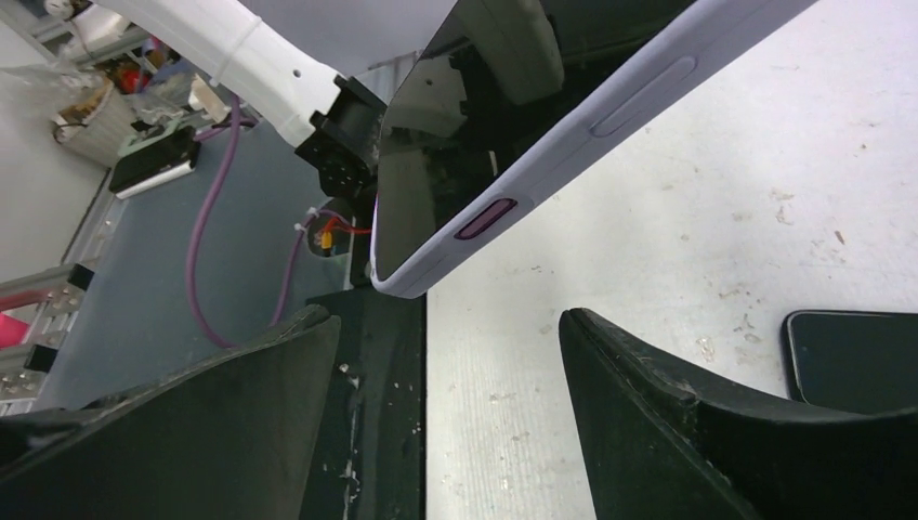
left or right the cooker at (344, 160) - Cooker not found
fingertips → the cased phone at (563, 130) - 8 centimetres
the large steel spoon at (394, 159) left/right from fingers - No large steel spoon visible
